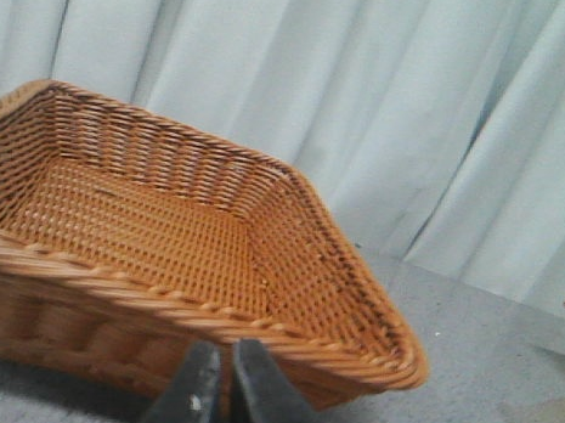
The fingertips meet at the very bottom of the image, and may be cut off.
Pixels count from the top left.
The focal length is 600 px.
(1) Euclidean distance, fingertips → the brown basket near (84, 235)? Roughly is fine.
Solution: 27 cm
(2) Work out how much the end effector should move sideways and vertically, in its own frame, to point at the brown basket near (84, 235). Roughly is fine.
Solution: left 8 cm and down 5 cm
